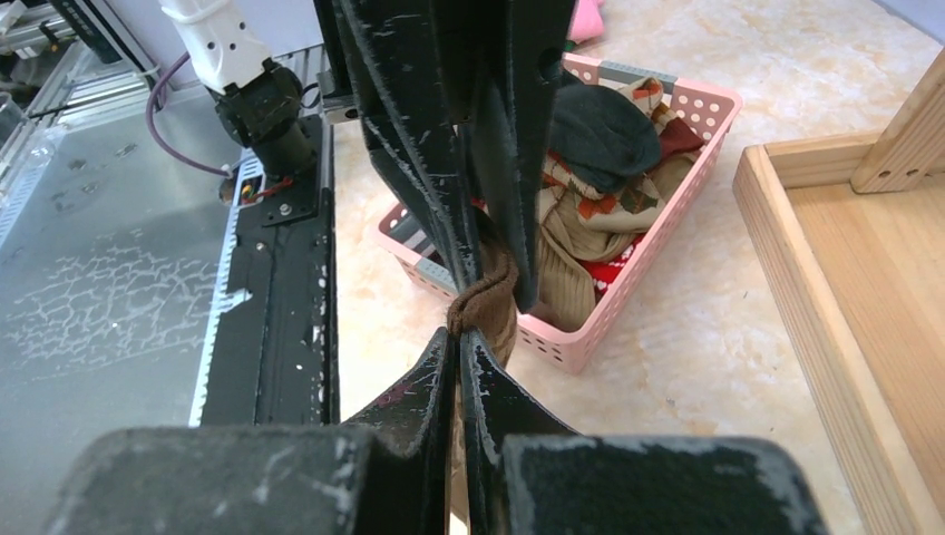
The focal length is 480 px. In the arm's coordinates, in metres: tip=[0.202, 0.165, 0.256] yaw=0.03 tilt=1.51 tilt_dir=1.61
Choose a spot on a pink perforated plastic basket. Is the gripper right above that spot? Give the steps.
Pink perforated plastic basket: at (707, 105)
Going straight down, the gripper lands at: (524, 501)
Error right in the image: about 0.196 m
Error up in the image: about 0.312 m
Image right, in the arm's axes = (cos(yaw), sin(yaw)) = (cos(0.03), sin(0.03)) = (1.000, 0.030)
Image up, in the arm's axes = (-sin(yaw), cos(yaw)) = (-0.030, 1.000)
Move = error right * image right + error up * image up = 0.196 * (1.000, 0.030) + 0.312 * (-0.030, 1.000) = (0.187, 0.318) m
New position = tip + move = (0.202, 0.165) + (0.187, 0.318) = (0.389, 0.483) m
Distance to move = sqrt(0.187^2 + 0.318^2) = 0.369 m
Lined up (within 0.02 m)? 0.369 >= 0.02, so no
